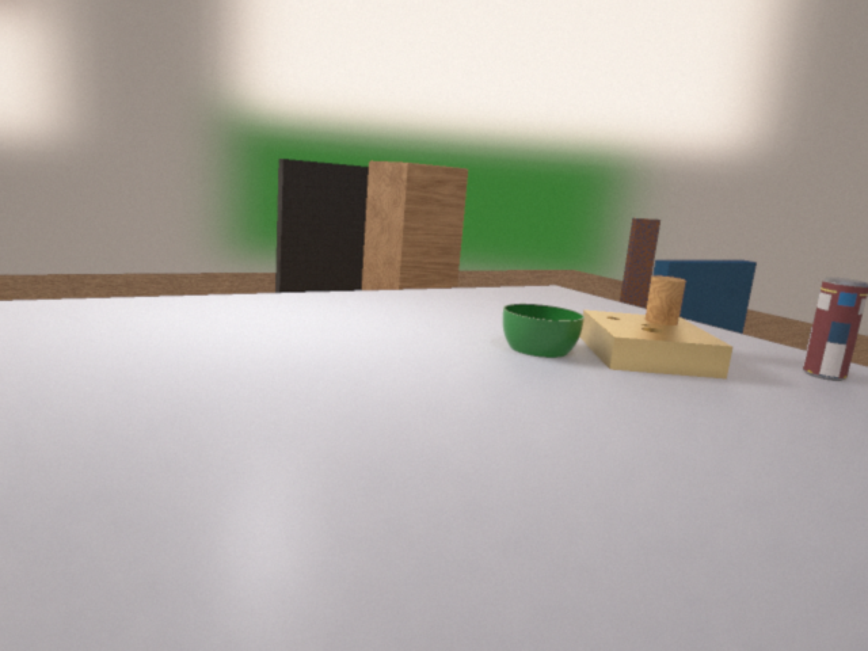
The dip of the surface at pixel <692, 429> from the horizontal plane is 0 deg.
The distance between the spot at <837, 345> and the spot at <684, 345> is 8.6 inches.
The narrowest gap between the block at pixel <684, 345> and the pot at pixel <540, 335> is 1.0 inches.
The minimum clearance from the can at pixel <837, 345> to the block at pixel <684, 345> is 5.3 inches.
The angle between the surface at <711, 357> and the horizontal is 90 deg.
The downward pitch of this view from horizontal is 13 deg.
